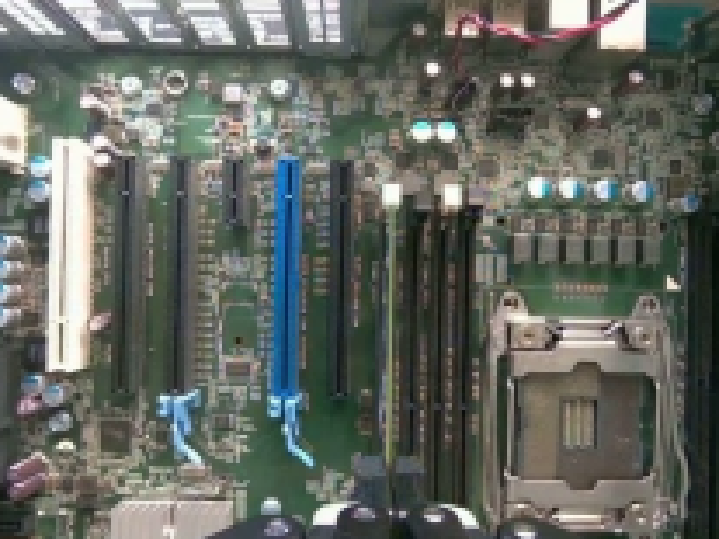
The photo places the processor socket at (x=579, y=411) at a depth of 20.7 centimeters.
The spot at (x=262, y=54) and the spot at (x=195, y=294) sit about 9.9 centimeters from each other.
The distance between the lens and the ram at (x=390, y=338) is 20.5 centimeters.
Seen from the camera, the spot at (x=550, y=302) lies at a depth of 21.1 centimeters.
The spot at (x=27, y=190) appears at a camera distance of 20.6 centimeters.
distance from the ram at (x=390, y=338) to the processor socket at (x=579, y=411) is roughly 8.2 centimeters
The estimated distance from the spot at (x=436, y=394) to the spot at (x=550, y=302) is 5.9 centimeters.
